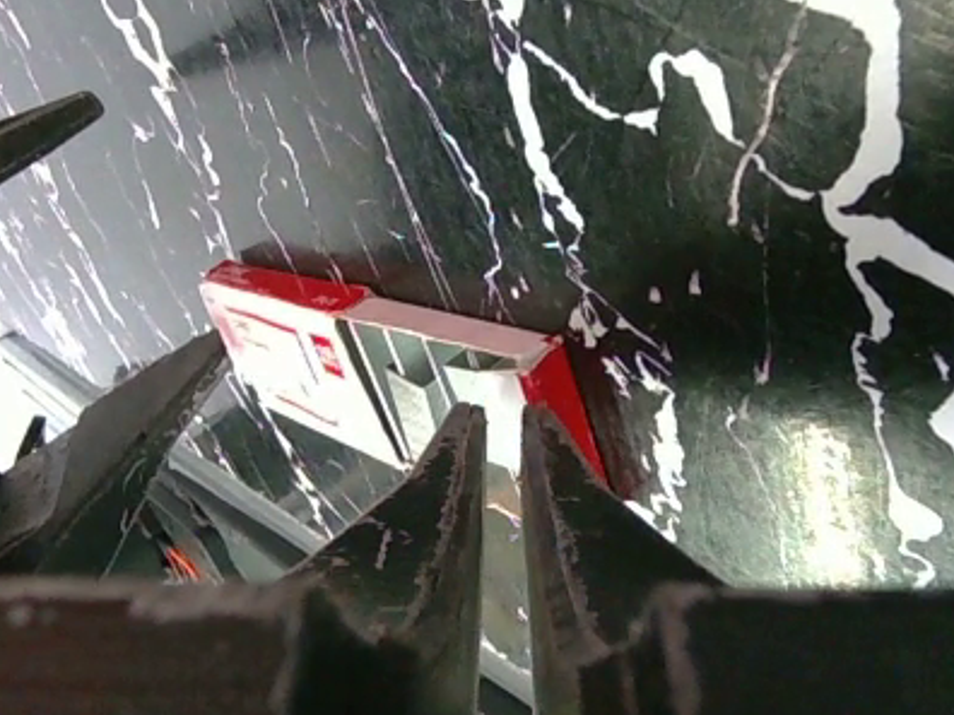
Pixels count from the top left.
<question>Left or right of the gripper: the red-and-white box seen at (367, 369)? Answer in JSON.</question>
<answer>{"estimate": "left"}</answer>
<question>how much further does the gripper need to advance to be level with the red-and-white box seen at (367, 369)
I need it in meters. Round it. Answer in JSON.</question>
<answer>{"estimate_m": 0.03}</answer>
